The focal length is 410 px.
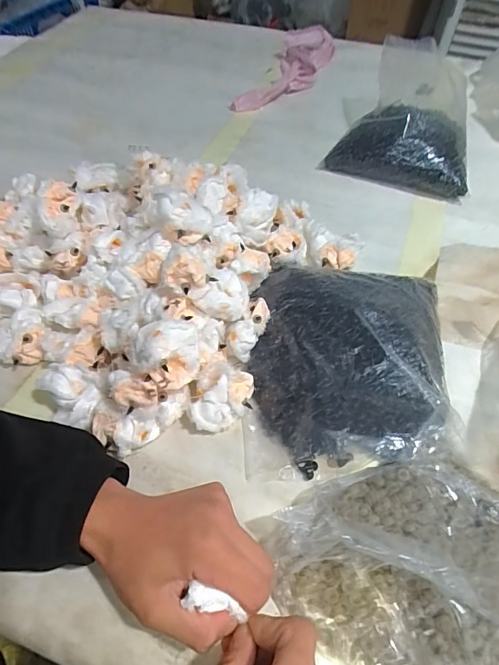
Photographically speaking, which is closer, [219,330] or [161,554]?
[161,554]

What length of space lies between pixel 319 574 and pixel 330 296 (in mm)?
240

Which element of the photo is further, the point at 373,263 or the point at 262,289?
the point at 373,263

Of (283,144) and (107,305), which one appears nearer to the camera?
(107,305)

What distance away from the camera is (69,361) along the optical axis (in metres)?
0.38

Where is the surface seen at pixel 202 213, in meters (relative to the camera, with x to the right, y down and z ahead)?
(-0.045, -0.115, 0.396)

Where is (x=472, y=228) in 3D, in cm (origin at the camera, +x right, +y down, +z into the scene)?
(29.7, -13.9, 54.3)

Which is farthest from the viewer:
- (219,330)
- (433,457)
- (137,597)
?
(219,330)

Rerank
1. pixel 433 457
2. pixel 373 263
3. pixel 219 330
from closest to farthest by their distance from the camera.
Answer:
pixel 433 457, pixel 219 330, pixel 373 263

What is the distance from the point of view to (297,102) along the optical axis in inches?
29.38

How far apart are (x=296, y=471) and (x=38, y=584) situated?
8.11 inches

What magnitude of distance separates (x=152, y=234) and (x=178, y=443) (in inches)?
7.95

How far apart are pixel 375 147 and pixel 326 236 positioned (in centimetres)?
18.4

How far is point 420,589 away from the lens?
0.29m

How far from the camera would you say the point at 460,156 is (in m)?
0.56

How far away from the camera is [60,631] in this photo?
0.899 feet

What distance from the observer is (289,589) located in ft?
0.95

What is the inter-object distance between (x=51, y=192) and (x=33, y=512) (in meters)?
0.31

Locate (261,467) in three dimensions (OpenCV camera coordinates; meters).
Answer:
(0.011, 0.114, 0.345)

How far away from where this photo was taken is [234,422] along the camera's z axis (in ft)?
1.22

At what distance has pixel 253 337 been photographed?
1.266 feet

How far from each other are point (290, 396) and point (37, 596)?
237 mm

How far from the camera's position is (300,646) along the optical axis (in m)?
0.21
